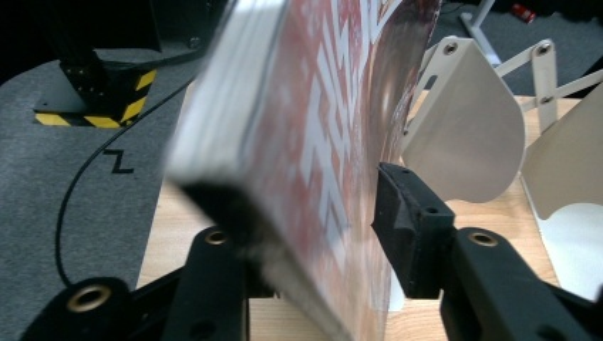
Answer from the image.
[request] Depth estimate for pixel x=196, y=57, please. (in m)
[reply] Estimated at 1.353 m.
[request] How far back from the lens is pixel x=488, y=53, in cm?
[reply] It's about 159.6 cm away.
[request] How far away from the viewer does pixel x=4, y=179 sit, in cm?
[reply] Maybe 95.1 cm.
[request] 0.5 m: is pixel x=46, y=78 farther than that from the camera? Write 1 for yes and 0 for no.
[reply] 1
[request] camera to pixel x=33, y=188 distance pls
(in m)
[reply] Roughly 0.943 m from the viewpoint.
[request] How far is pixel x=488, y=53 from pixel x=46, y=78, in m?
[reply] The distance is about 2.033 m.
